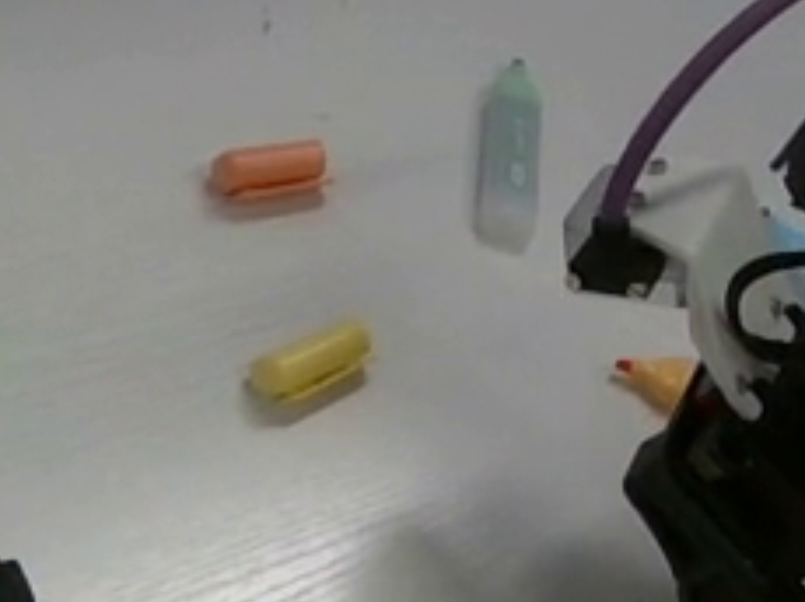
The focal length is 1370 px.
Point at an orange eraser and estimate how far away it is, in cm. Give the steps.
Position in the image: (260, 169)
Opposite edges: (210, 177), (325, 163)
Span in the image = sqrt((325 - 210)^2 + (177 - 163)^2) = 116 px
Actual span ≈ 4.3 cm
Distance from the camera = focal length * actual span / span in the image = 1370 * 4.3 / 116 = 50.8 cm
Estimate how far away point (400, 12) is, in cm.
60.8
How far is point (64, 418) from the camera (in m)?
0.446
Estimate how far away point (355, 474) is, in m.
0.473
